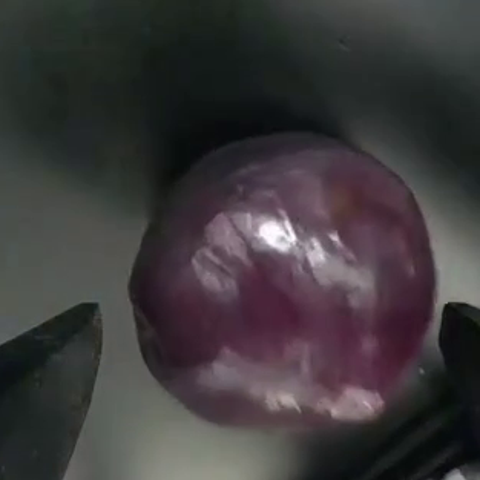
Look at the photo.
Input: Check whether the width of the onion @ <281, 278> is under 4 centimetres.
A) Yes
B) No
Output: B) No
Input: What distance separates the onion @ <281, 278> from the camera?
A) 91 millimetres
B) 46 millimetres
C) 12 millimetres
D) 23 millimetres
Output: A) 91 millimetres
